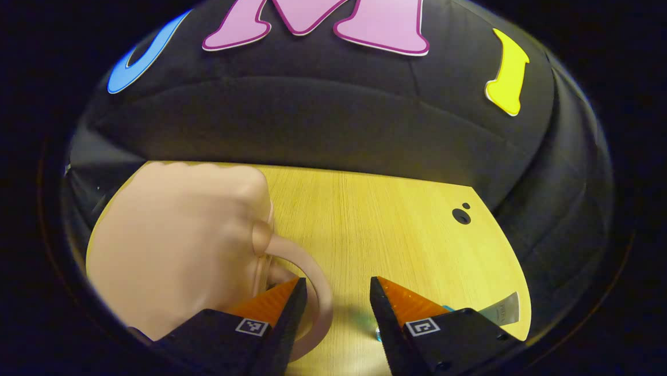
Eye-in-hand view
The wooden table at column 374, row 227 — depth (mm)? 316 mm
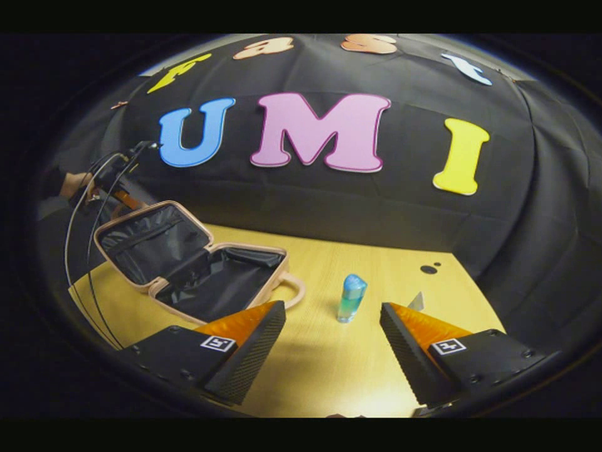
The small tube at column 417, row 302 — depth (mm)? 271 mm
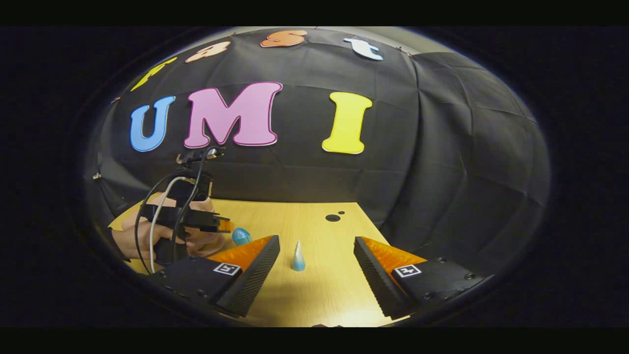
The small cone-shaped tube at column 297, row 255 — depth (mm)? 291 mm
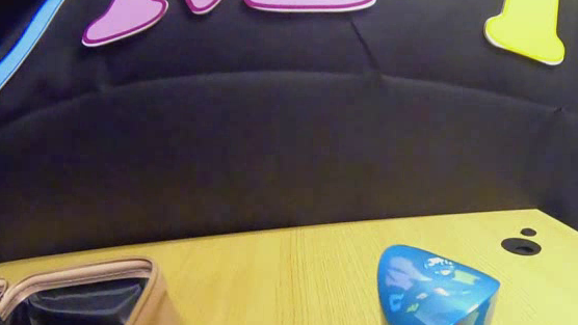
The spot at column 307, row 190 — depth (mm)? 428 mm
